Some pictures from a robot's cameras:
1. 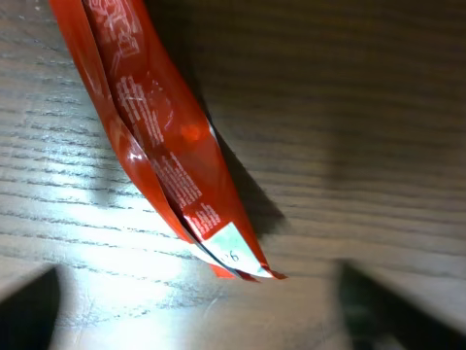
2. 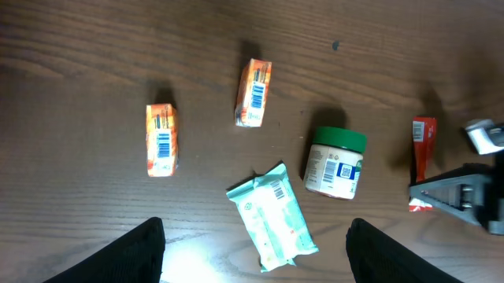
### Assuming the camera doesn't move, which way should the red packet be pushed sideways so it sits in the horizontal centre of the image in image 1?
right

